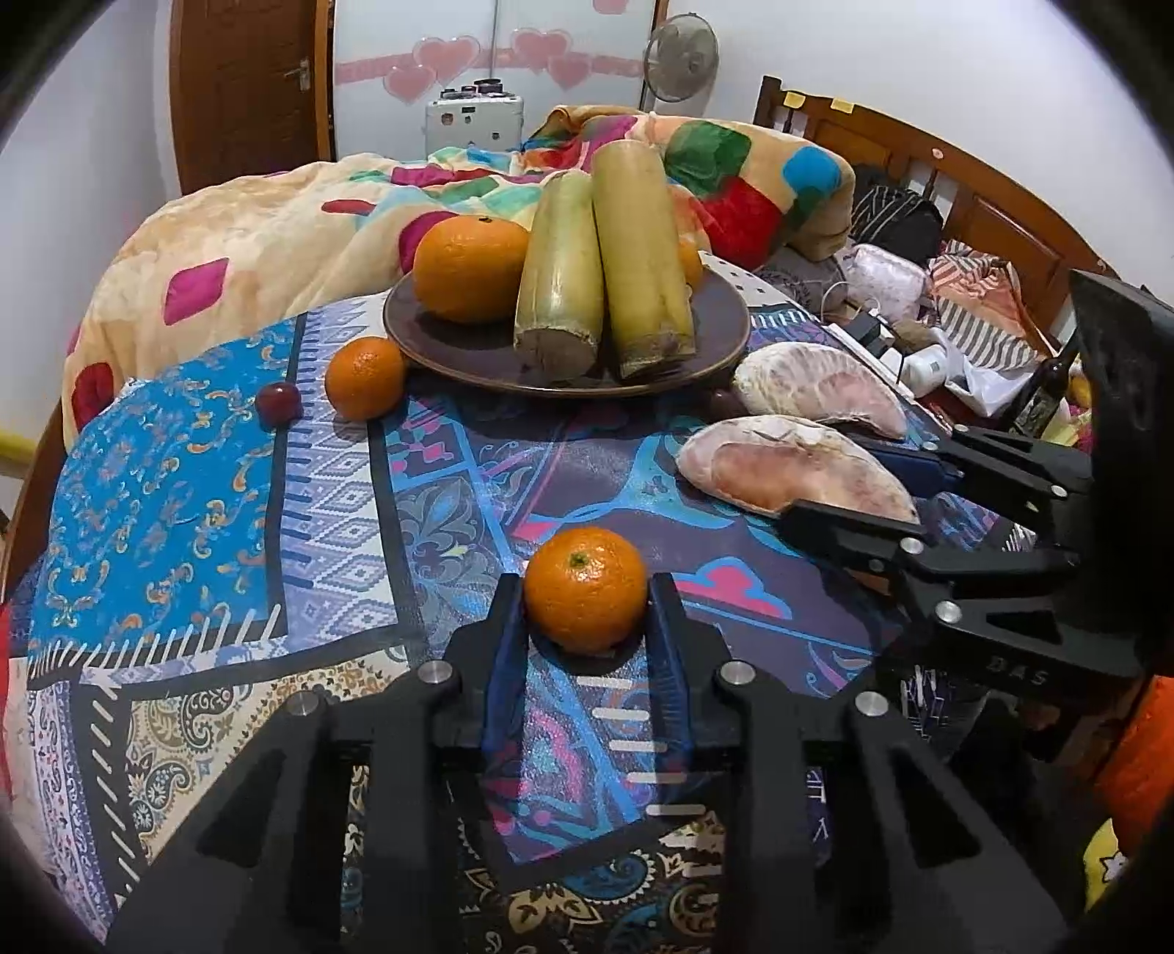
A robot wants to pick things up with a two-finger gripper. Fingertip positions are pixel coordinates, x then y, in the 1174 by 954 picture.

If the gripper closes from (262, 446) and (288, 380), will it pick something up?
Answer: Yes

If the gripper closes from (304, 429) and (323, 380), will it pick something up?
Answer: No

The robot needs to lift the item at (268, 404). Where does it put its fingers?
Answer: [[242, 417], [323, 399]]

